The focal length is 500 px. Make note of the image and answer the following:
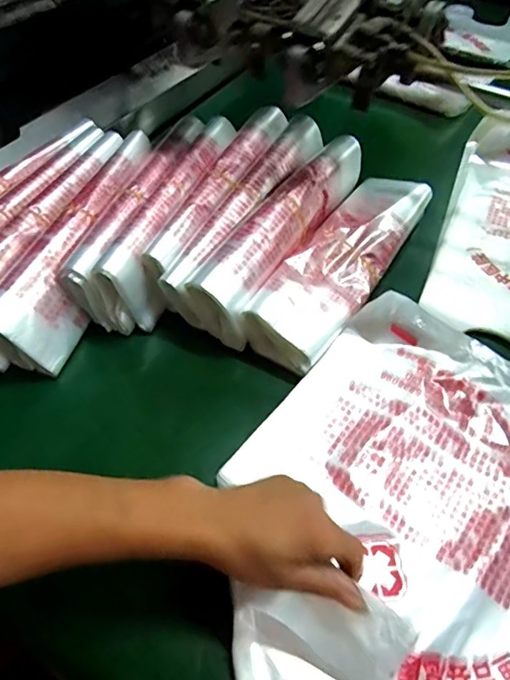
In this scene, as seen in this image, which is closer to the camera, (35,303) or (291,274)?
(35,303)

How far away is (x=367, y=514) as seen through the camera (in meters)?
0.41

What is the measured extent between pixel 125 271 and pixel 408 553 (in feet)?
1.16

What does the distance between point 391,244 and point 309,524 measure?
0.36 m

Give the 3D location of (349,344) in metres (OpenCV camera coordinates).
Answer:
(0.096, 0.005, 0.502)

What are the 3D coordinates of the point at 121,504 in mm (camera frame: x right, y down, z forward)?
(-81, 100, 301)

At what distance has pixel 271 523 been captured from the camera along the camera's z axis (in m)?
0.31

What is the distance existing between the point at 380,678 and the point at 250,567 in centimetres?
12.3

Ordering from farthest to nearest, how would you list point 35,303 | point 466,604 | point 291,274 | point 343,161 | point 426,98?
point 426,98 > point 343,161 > point 291,274 > point 35,303 > point 466,604

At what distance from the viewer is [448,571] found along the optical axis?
0.38 metres

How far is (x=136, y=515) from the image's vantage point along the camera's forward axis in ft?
0.97

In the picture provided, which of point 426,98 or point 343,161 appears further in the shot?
point 426,98

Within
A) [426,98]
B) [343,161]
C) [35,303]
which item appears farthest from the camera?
[426,98]

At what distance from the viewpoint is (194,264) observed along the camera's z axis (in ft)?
1.65

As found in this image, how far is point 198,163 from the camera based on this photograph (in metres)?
0.58

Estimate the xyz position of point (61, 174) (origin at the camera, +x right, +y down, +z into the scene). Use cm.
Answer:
(-21.6, -18.4, 55.5)

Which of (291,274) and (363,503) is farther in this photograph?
(291,274)

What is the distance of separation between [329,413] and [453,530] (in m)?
0.14

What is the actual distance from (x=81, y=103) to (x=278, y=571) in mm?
615

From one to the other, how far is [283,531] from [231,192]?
14.66 inches

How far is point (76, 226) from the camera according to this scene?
51.3 centimetres

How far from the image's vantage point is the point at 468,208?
24.92 inches

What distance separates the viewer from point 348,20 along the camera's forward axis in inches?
17.93
